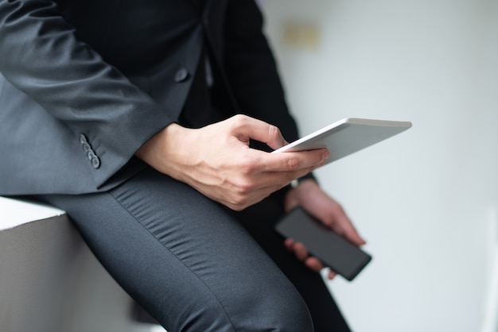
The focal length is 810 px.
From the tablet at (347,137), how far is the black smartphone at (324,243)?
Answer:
around 293 millimetres
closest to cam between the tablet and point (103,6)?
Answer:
the tablet
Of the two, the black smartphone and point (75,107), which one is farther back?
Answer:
the black smartphone
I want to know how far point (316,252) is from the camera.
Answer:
around 1036 millimetres
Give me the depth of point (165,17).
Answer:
around 950 millimetres
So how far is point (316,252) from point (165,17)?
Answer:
around 349 millimetres
